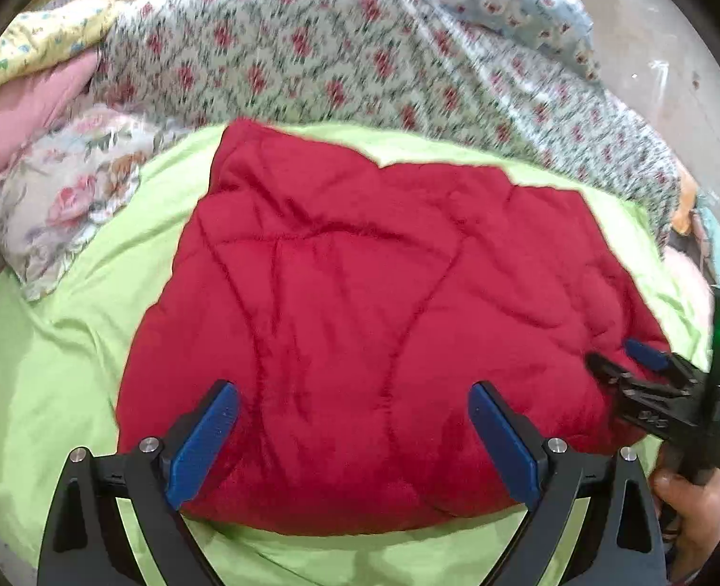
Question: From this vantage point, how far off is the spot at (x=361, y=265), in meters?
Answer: Approximately 0.164 m.

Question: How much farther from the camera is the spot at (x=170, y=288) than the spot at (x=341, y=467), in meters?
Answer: Approximately 0.035 m.

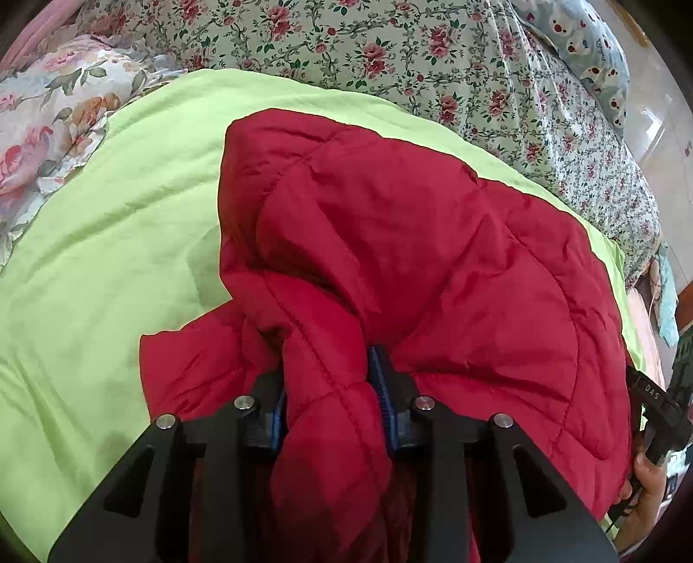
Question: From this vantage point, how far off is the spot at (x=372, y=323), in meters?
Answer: Approximately 0.110 m.

